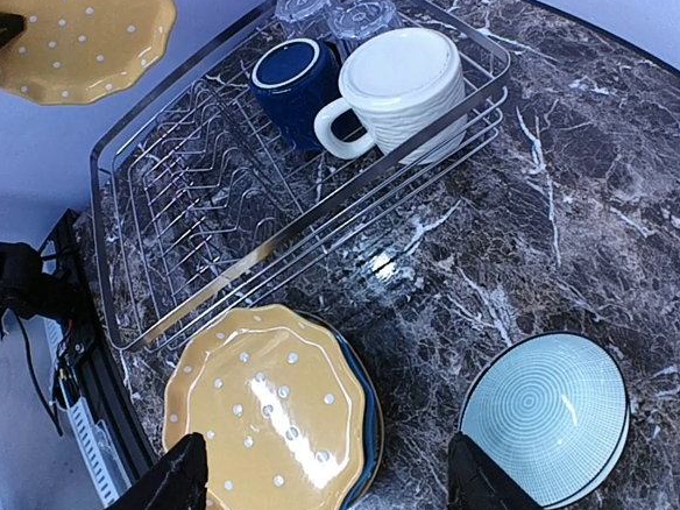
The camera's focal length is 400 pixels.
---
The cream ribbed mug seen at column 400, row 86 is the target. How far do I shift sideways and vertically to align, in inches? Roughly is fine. Right 2 inches, then up 3 inches.
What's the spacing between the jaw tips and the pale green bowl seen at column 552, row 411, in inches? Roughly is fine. 8 inches.
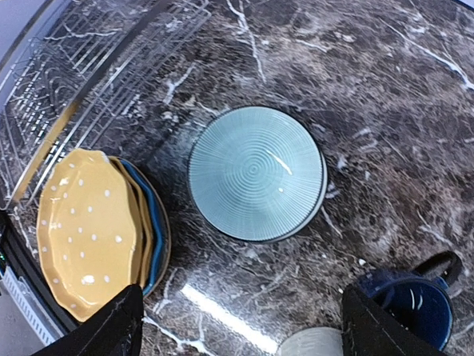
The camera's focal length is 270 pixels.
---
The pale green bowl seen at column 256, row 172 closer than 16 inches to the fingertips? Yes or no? Yes.
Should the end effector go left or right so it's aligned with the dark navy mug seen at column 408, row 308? Right.
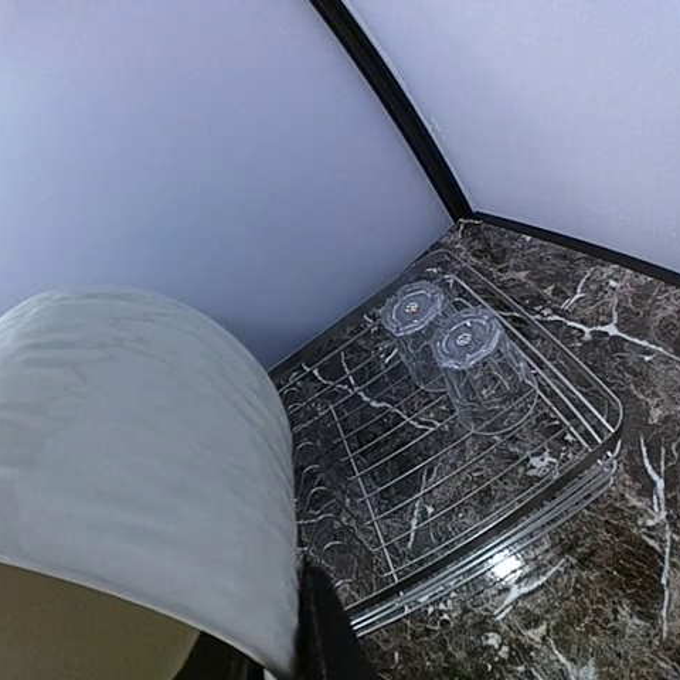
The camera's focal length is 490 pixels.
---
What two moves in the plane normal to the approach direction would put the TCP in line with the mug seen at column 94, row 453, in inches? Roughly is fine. Left 1 inch, then up 2 inches.
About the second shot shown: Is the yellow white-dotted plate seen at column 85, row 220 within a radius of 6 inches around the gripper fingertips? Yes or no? No.
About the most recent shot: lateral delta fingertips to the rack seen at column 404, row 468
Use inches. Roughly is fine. Right 5 inches.
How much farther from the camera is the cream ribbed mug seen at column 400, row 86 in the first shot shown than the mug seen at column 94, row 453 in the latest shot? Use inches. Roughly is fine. 8 inches.
